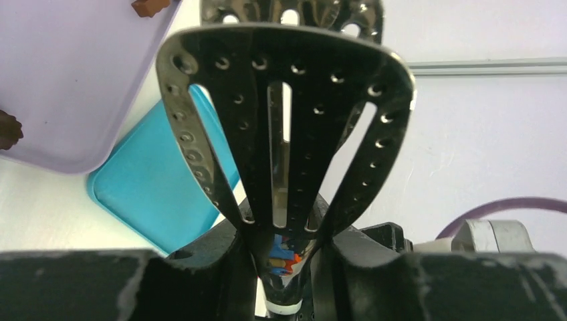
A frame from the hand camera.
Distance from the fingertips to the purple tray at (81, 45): 25 cm.
